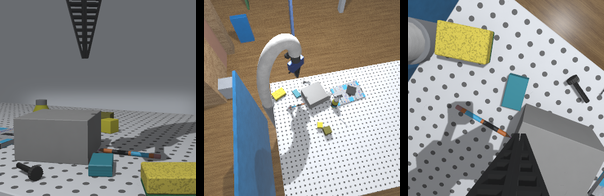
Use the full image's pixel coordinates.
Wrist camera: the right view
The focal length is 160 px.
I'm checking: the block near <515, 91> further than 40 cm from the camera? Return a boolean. false
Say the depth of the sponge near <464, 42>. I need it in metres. 0.29 m
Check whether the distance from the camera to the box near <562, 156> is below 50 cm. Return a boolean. true
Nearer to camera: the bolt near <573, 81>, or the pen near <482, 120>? the bolt
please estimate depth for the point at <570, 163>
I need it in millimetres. 270 mm
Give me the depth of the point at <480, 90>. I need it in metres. 0.35 m
